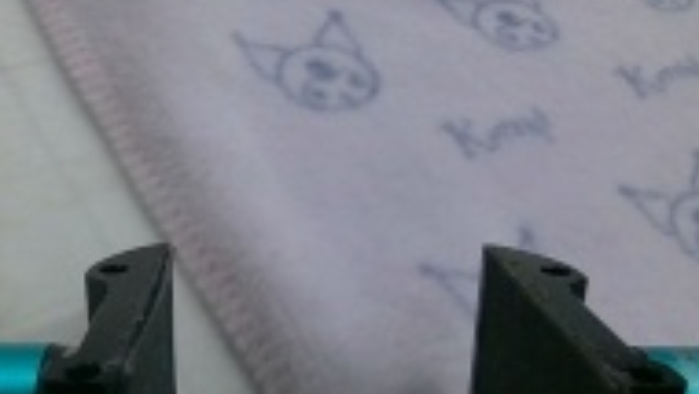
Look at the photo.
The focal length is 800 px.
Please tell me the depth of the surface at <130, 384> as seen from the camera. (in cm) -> About 6.8 centimeters
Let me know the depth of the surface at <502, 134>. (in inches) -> About 6.5 inches
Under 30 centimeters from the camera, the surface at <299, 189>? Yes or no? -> Yes
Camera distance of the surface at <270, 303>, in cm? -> About 10.3 centimeters
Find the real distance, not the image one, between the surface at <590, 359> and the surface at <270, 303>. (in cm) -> About 4.3 centimeters
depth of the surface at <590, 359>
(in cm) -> About 7.6 centimeters
